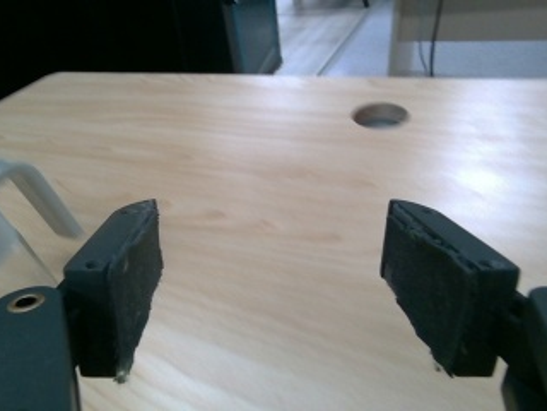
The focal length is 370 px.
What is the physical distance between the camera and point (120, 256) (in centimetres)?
7.1

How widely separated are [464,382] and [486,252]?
4.97 inches

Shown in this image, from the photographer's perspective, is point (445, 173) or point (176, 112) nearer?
point (445, 173)

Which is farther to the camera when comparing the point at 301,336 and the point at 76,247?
the point at 76,247

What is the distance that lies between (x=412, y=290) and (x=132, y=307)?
63mm

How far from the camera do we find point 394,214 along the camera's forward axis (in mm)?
97

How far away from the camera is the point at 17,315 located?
5.9 cm

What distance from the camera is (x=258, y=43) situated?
72.82 inches

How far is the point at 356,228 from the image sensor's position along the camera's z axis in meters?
0.247

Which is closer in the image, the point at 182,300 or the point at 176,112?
the point at 182,300

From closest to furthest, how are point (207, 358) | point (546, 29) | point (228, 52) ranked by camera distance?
point (207, 358), point (546, 29), point (228, 52)

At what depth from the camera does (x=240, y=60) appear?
1596 millimetres

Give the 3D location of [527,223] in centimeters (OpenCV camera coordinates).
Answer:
(15.1, 1.1, 23.5)

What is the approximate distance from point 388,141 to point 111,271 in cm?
28.9

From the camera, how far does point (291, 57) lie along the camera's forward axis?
2377 mm

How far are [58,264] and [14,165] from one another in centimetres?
8.4

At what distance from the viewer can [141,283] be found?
8.1 cm

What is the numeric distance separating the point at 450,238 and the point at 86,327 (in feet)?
0.244

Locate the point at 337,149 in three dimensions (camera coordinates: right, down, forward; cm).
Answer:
(5.3, -4.7, 31.8)

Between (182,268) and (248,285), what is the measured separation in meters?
0.048

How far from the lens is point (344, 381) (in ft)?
0.577

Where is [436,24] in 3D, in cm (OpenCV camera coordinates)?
(54.4, -60.5, 128.8)

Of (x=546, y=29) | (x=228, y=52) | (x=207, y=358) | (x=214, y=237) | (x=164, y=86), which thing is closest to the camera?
(x=207, y=358)
